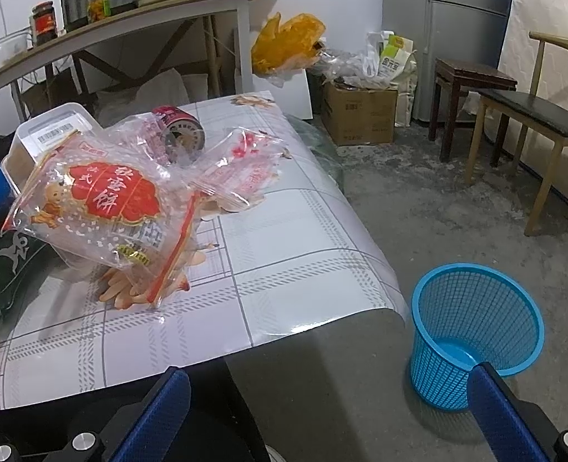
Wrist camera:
The camera is separated from the shelf table at pixel (107, 31) by 72 centimeters.
The range from the camera to the spot at (84, 94) is 170 centimeters.
Relative to the camera, the spot at (536, 102) sits at a depth of 96 centimeters.
Of the pair the spot at (548, 148) and the spot at (237, 348), the one farther out is the spot at (548, 148).
